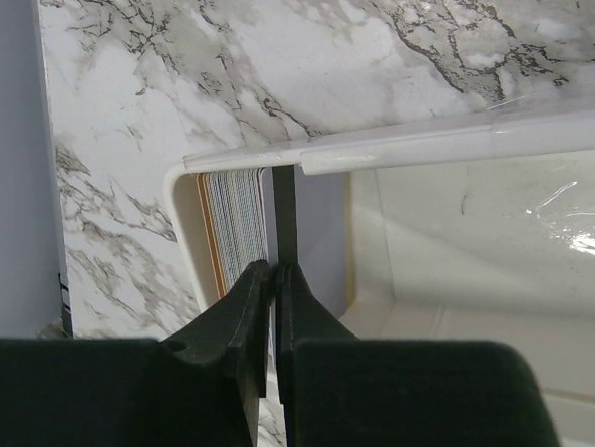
viewer distance to the credit card @ 285,212 ... 14.9 centimeters
the white tray @ 420,142 camera depth ... 10.0 centimeters
the spot at pixel 38,155 camera range ... 34.2 centimeters
the spot at pixel 447,269 z distance from camera ... 17.0 centimeters
the spot at pixel 466,229 depth estimate ... 16.0 centimeters
distance from camera to the spot at pixel 53,436 ... 2.9 centimeters
closest between the spot at pixel 521,90 and the spot at pixel 77,145 ... the spot at pixel 521,90
the credit card @ 285,212 / the white tray @ 420,142 distance ... 6.3 centimeters
